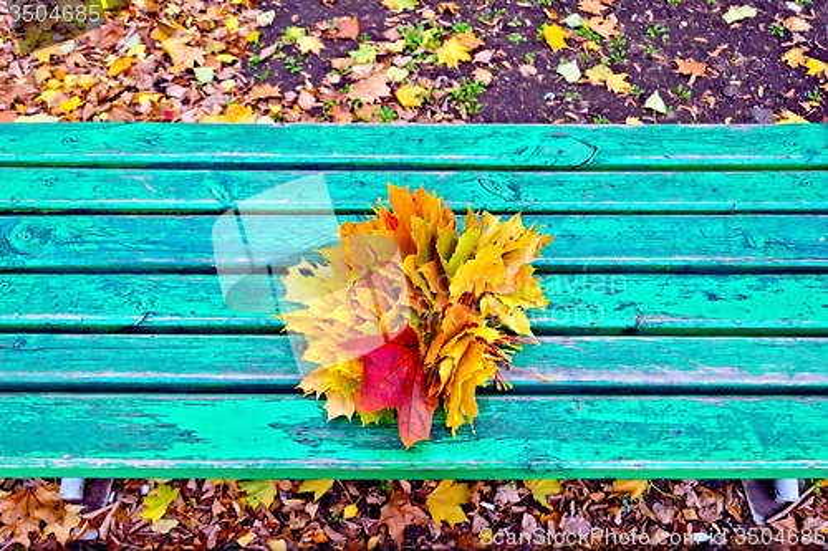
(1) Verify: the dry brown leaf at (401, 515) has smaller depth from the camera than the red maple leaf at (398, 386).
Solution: no
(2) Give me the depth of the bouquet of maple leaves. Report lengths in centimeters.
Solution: approx. 66.6 cm
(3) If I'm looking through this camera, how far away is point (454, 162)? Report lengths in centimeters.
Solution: approx. 90.5 cm
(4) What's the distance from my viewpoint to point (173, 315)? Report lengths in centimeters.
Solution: approx. 80.0 cm
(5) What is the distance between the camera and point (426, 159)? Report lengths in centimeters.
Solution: approx. 90.6 cm
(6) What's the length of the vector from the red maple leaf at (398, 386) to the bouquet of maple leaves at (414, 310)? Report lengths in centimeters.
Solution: approx. 8.3 cm
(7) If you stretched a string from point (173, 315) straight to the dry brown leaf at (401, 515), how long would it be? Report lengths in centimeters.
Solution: approx. 46.7 cm
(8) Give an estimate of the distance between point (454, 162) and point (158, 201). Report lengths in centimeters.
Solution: approx. 40.1 cm
